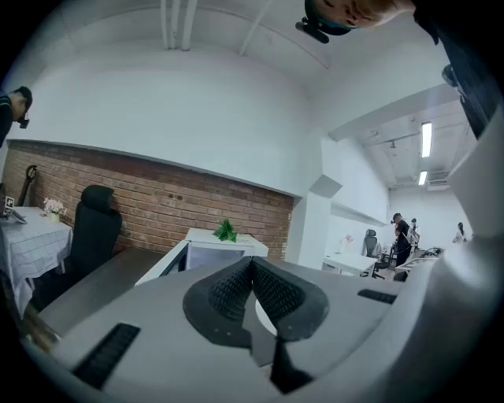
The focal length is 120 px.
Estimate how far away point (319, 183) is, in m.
1.032
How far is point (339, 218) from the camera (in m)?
1.635
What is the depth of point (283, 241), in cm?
115.9
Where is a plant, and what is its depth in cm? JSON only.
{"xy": [226, 230], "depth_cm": 63.3}
